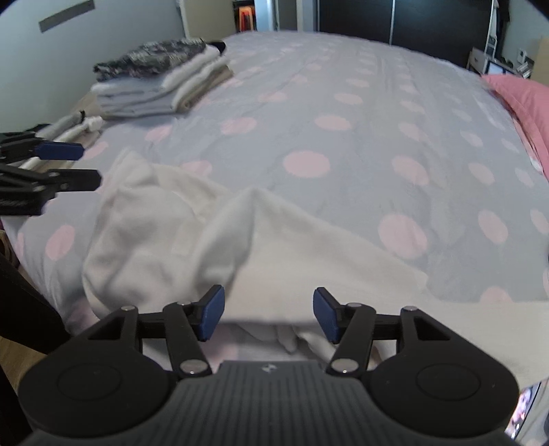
distance from camera to the spot at (265, 250)? (Unit: centimeters) Answer in JSON.

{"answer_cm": 25.6}

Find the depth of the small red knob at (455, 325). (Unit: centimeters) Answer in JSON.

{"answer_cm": null}

distance camera the cream-white garment at (240, 246)
(Unit: centimeters) Answer in JSON.

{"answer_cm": 24.1}

Check which of the spot at (318, 28) and the spot at (418, 214) is farther from the camera. Answer in JSON.

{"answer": "spot at (318, 28)"}

